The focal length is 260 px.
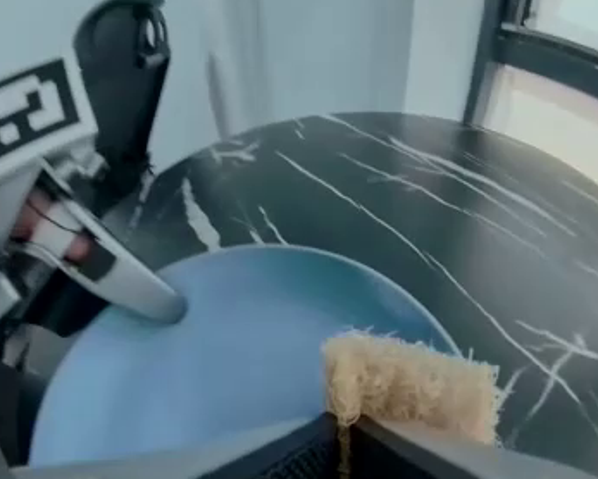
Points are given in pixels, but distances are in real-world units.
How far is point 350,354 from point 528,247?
22.4 centimetres

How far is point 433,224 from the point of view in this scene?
23.3 cm

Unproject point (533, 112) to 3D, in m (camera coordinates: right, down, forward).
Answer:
(0.605, -0.377, 0.511)

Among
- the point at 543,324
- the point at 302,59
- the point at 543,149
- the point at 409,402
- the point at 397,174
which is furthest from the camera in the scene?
the point at 302,59

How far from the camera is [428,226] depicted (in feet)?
0.76

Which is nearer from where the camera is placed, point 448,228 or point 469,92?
point 448,228

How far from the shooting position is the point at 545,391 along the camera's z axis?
10.1 cm

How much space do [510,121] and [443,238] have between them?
27.07 inches

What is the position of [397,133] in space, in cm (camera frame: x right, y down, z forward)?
(16.4, -19.0, 42.4)

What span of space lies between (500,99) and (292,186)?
71.0cm

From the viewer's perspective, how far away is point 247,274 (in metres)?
0.18

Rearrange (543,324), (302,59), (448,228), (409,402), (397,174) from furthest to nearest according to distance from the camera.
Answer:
(302,59) → (397,174) → (448,228) → (543,324) → (409,402)

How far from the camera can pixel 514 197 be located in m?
0.26

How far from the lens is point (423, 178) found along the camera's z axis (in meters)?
0.30

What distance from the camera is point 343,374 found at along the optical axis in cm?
9.6

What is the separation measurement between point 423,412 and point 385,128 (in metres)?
0.47

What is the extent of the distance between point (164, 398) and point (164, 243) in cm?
16.8

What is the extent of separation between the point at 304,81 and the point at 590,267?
36.95 inches

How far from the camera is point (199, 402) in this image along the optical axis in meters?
0.14

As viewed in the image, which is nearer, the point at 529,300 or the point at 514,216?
the point at 529,300

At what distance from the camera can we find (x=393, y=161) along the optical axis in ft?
1.12

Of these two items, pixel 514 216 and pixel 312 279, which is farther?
pixel 514 216

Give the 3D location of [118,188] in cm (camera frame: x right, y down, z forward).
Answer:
(-57.2, -17.2, 77.4)
